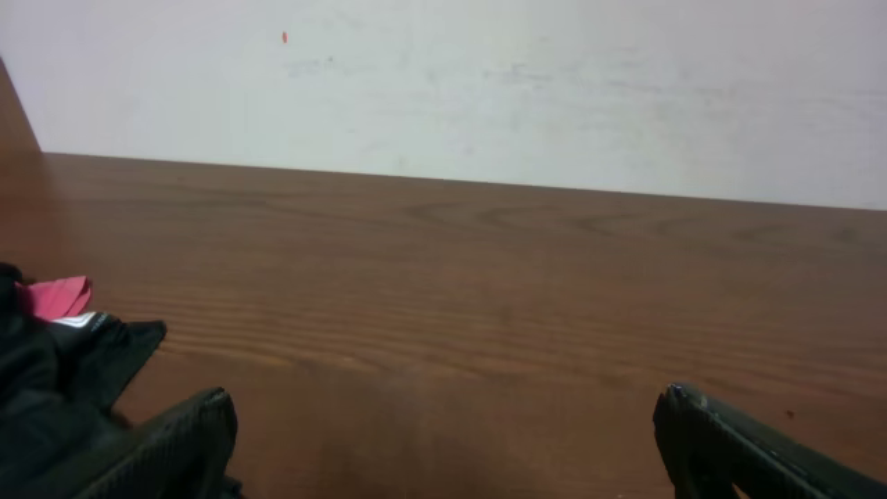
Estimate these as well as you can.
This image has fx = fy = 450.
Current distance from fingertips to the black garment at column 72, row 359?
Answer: 0.322 m.
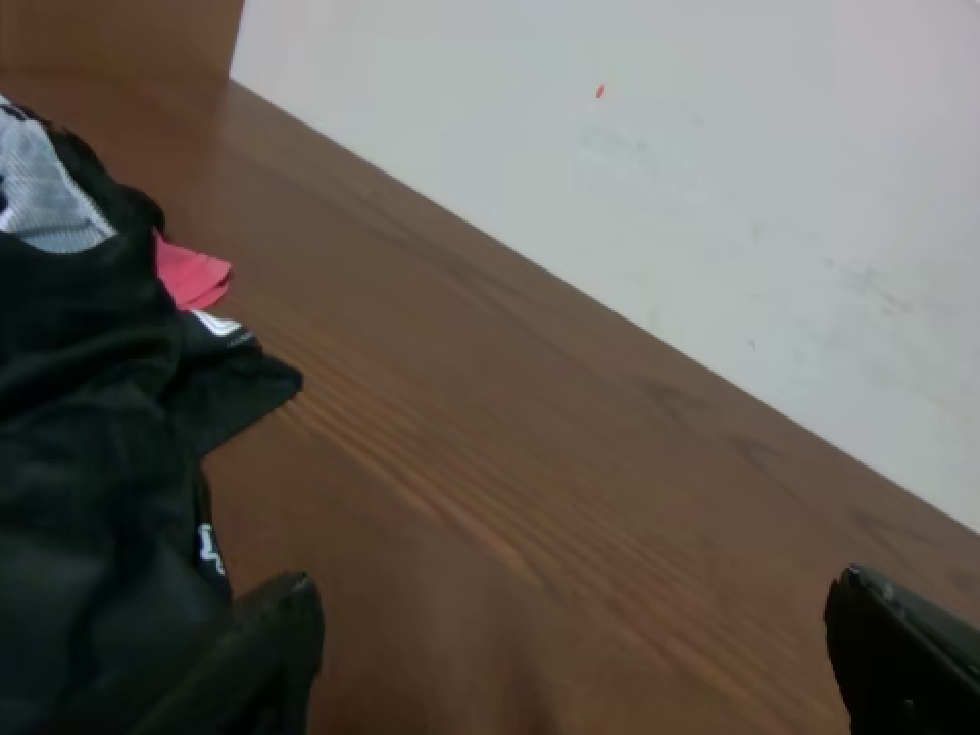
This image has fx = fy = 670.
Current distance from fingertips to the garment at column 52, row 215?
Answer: 0.376 m.
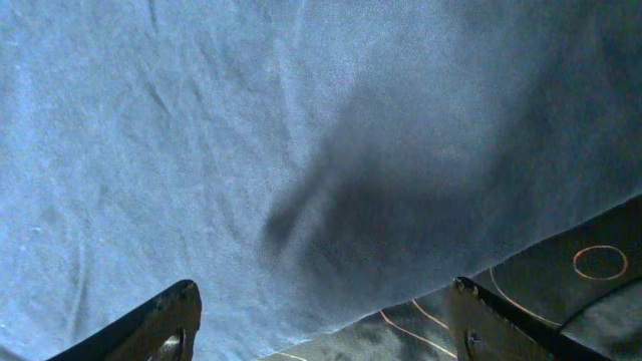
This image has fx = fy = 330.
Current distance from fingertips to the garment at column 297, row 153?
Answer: 0.053 m.
